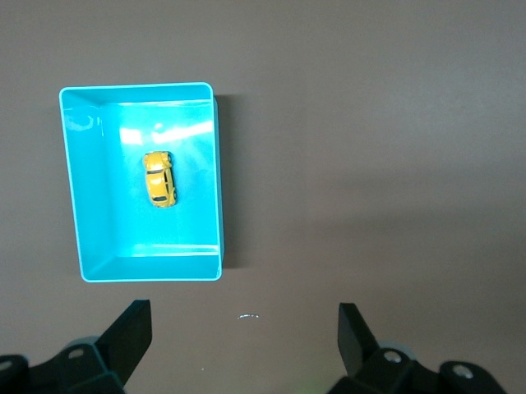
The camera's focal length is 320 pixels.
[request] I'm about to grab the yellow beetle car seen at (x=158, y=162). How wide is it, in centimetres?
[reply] 4.6 cm
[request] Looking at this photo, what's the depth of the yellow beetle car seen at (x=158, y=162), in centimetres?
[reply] 57.5 cm
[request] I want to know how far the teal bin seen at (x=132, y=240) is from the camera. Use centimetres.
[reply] 63.0 cm
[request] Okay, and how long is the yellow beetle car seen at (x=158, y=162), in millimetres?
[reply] 101 mm
